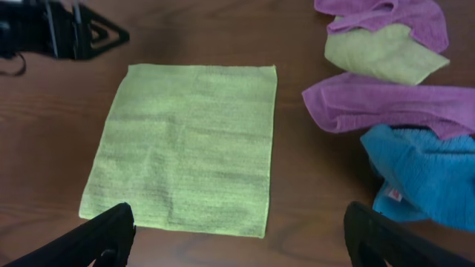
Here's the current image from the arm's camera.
How far from the tips of my gripper is the blue cloth @ x=424, y=164 (cm)? Leave out the unit.
=> 31.3
